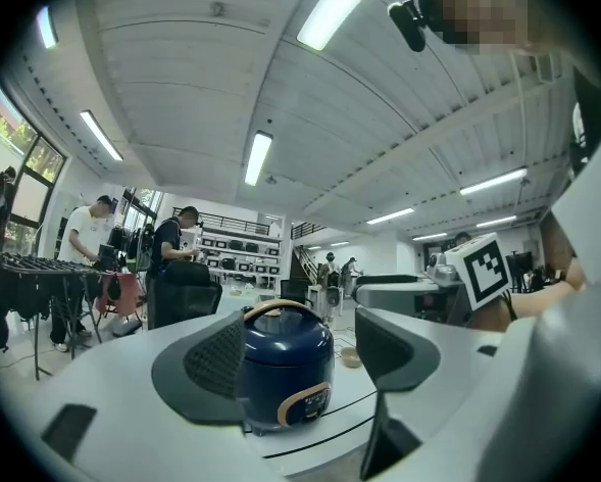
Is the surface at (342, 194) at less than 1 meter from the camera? no
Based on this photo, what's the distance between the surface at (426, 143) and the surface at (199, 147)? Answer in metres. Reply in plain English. Approximately 3.08 meters.
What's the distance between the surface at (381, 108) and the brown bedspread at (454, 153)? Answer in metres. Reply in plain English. I can't spot any brown bedspread.
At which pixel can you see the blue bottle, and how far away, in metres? This photo doesn't show any blue bottle.
